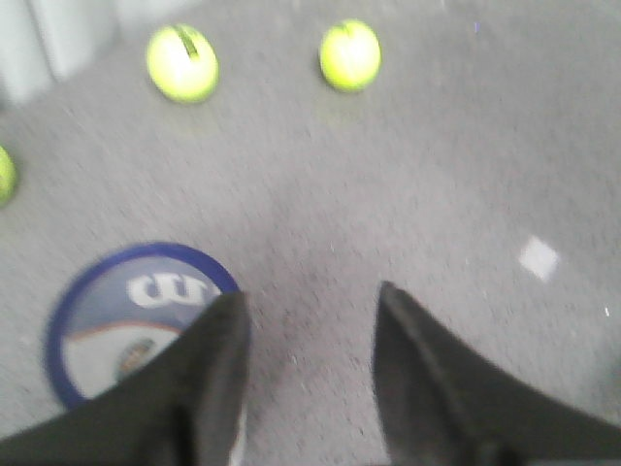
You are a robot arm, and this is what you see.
- How much is the distance from point (x=554, y=237) to point (x=449, y=334), in cm? Number only.
= 46.3
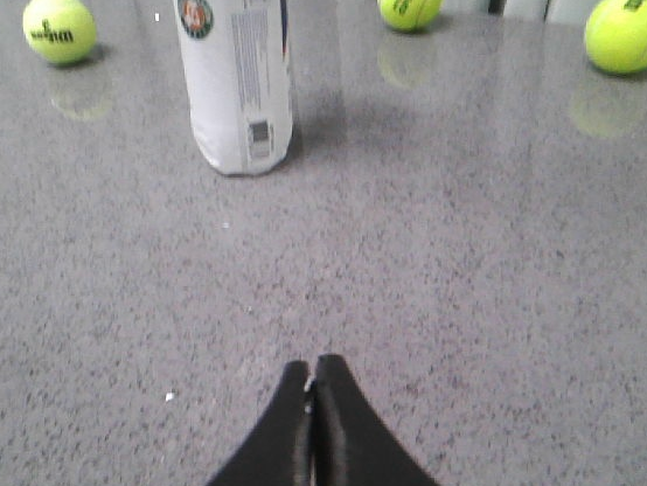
- How much is the distance from point (x=304, y=398) to point (x=214, y=215), in cm? Number only.
= 30.7
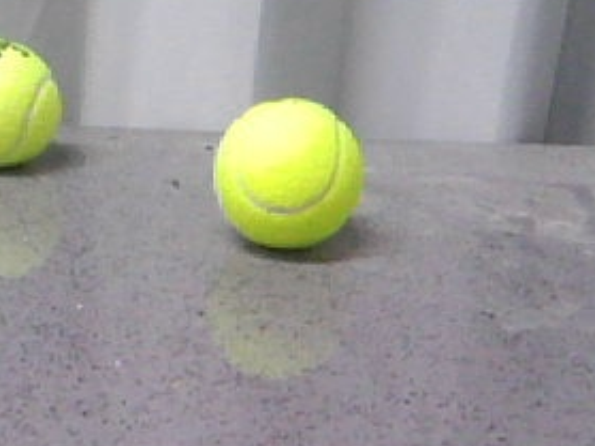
- How much is the distance from point (x=365, y=314) to point (x=384, y=218), in cm? Number only.
= 12.3
